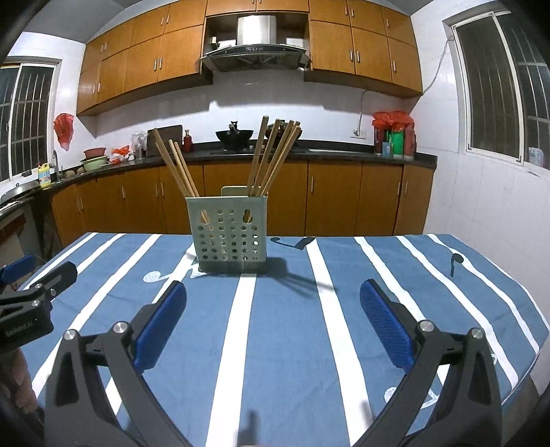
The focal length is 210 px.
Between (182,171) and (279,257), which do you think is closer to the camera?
(182,171)

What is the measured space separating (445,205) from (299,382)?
1827 millimetres

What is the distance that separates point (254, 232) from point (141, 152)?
2145 mm

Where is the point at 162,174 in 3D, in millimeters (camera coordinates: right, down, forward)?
(-858, -384, 1442)

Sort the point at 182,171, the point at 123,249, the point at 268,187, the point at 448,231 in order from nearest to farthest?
the point at 268,187, the point at 182,171, the point at 123,249, the point at 448,231

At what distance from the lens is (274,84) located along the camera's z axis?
5.545 feet

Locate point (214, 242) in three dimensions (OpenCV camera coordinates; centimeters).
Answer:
(-10.2, 3.0, 35.4)

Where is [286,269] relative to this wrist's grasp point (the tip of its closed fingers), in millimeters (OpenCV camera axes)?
(24, 47, 257)

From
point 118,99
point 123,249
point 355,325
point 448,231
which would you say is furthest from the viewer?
point 118,99

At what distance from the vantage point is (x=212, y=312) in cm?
27.8

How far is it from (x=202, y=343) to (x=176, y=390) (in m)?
0.075

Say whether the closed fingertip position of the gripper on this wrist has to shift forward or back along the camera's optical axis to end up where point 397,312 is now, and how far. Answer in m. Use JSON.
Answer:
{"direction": "back", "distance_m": 0.052}

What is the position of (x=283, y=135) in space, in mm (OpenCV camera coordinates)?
(14, -119, 266)

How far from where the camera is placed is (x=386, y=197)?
1519 millimetres

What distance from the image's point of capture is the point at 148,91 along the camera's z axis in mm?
1492

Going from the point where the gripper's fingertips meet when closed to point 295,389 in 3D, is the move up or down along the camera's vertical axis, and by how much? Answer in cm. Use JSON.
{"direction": "down", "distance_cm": 13.4}

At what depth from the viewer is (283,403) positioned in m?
0.154

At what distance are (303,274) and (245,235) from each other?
12.7cm

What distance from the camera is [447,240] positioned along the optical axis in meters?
0.479

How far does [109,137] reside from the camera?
1787 mm

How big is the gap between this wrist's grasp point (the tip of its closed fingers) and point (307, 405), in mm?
148

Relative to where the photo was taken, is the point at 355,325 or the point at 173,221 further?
the point at 173,221

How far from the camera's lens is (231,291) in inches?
12.80

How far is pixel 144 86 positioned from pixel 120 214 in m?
1.196

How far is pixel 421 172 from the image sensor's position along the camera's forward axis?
4.700 feet

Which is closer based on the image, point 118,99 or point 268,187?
point 268,187

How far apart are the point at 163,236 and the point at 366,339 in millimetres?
499
